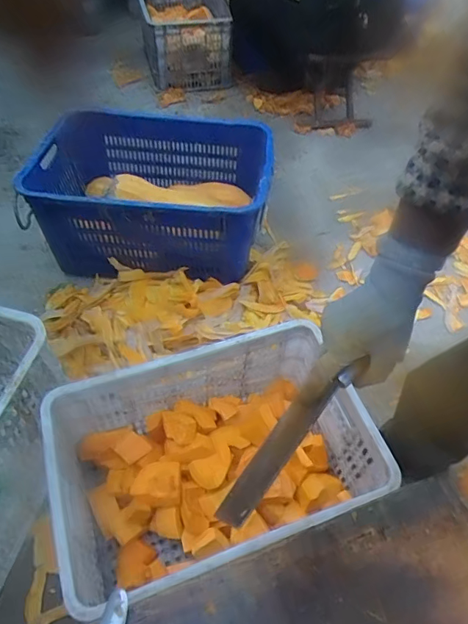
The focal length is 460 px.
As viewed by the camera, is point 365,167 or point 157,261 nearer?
point 157,261

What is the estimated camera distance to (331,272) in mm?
1265

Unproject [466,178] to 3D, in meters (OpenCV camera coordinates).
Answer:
(0.196, -0.112, 0.391)

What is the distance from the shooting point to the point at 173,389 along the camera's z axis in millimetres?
887

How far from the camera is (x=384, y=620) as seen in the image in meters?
0.482

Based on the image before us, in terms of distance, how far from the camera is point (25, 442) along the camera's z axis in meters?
0.811

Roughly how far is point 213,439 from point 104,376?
0.813 feet

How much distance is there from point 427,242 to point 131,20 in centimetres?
130.0

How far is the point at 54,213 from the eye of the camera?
103.0 cm

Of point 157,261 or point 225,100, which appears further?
point 225,100

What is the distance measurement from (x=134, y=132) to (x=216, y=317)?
20.59 inches

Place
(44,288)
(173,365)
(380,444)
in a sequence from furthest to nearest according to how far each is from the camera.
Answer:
(44,288)
(173,365)
(380,444)

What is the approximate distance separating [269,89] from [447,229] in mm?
1317

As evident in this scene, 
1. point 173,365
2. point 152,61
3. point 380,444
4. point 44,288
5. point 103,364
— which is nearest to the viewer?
point 380,444

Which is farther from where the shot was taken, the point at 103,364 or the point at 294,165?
the point at 294,165

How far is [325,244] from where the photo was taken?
4.335 feet

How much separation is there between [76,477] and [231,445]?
0.295 metres

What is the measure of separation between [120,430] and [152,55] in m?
1.093

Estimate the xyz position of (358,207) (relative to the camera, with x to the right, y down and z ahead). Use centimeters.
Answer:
(37.2, -31.2, 139.0)

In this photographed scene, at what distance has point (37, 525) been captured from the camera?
33.94 inches

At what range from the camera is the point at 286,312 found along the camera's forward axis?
3.758 ft

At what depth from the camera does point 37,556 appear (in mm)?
842

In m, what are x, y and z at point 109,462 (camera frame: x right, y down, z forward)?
(-0.243, 0.293, 0.898)
